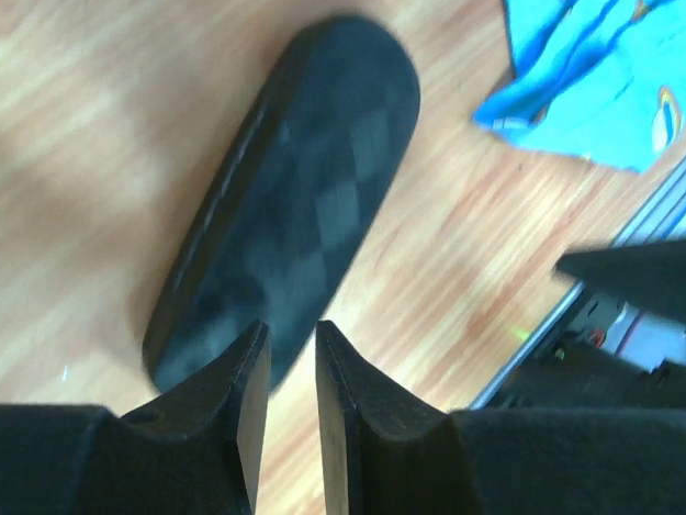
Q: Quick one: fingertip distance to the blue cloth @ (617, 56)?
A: 10.1 inches
